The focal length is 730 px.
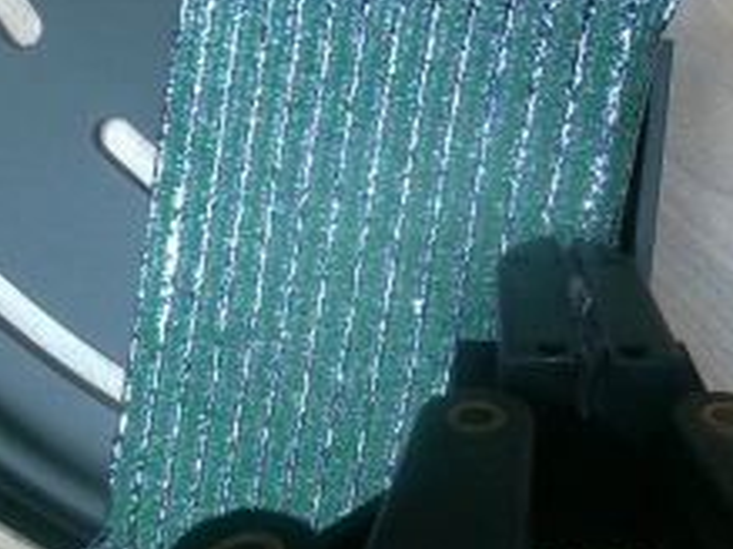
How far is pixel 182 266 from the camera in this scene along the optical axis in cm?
13.3

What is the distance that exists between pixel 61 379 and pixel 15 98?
2.27 inches

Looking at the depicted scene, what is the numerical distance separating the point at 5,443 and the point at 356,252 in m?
0.090

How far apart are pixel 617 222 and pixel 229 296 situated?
0.066 m

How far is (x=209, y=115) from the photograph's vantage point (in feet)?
0.419

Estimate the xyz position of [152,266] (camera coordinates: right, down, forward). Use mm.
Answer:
(-37, -2, 136)

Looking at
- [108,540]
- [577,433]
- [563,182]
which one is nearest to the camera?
[577,433]

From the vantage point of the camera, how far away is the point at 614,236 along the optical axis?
11.2cm

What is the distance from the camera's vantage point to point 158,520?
138 millimetres

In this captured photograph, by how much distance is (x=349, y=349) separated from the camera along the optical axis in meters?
0.125

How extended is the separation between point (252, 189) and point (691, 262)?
0.299 ft

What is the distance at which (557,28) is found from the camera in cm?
10.7

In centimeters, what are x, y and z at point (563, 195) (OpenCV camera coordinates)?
(3.1, -1.3, 11.2)

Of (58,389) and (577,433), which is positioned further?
(58,389)

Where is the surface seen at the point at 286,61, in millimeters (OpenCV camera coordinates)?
(-13, -35, 122)

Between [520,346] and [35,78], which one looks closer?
[520,346]

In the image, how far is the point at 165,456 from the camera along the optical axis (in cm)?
13.7

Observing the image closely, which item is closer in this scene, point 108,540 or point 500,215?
point 500,215

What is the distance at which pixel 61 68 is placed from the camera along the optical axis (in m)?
0.158

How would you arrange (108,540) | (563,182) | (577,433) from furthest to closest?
(108,540) → (563,182) → (577,433)

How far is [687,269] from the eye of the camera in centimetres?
14.7

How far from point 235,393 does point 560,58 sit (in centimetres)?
7.8
